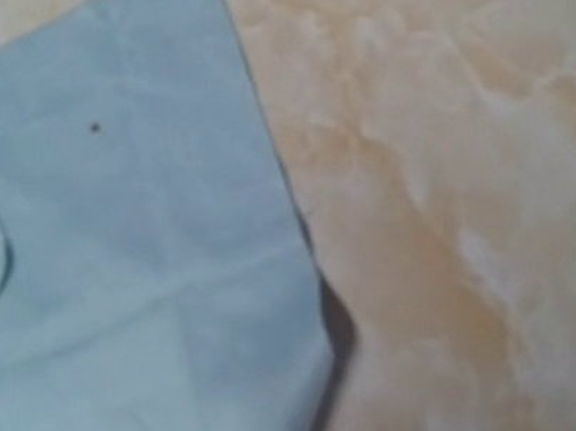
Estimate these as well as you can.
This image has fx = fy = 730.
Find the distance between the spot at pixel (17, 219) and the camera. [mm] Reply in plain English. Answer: Roughly 157 mm.
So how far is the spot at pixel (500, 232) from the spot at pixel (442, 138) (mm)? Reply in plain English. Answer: Just about 21 mm.
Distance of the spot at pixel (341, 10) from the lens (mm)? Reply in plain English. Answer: The camera is 144 mm from the spot at pixel (341, 10).
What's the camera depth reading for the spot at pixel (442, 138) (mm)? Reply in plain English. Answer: Around 135 mm.
